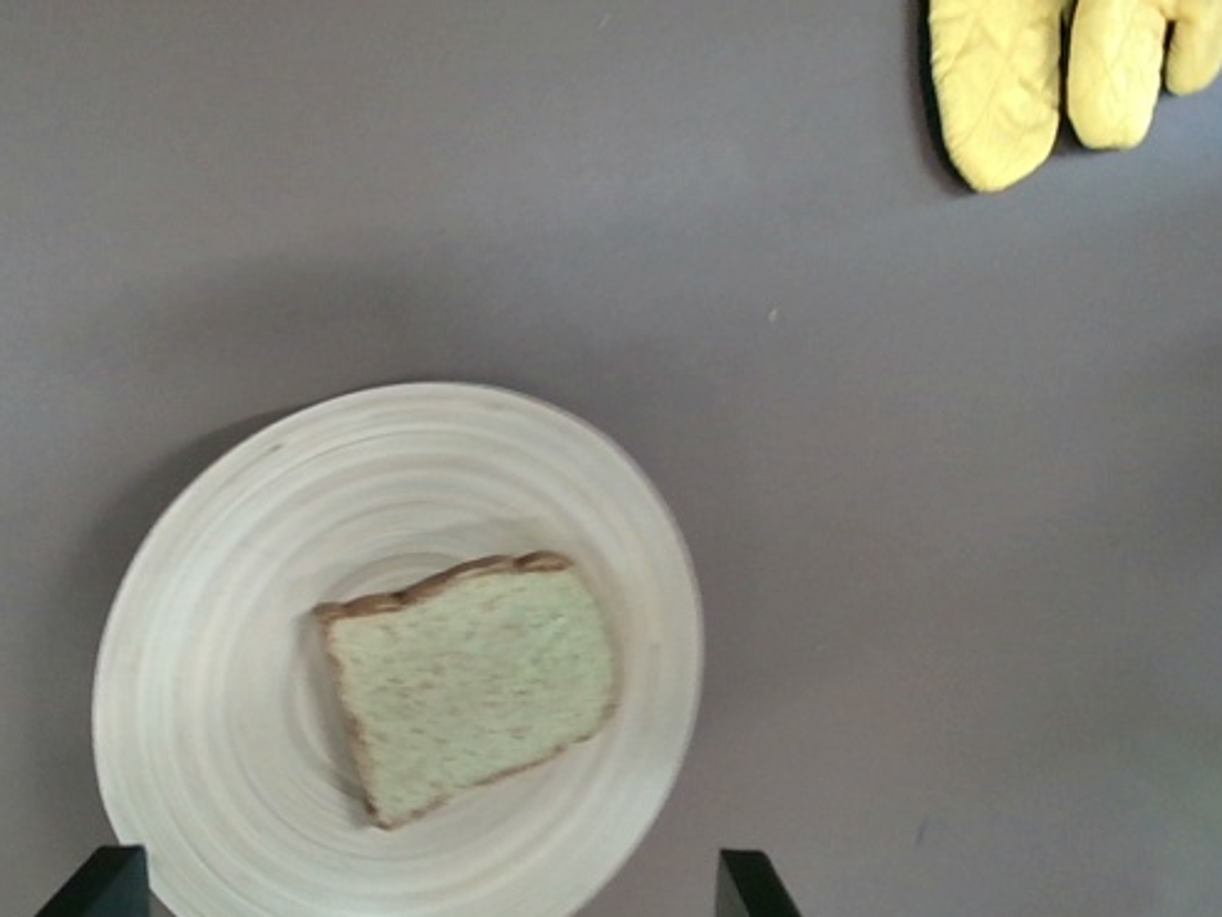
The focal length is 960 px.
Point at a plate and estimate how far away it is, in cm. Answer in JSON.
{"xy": [378, 489], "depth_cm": 46.3}
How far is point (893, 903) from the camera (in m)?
0.664
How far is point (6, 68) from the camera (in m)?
0.386
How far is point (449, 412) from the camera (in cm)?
45.3
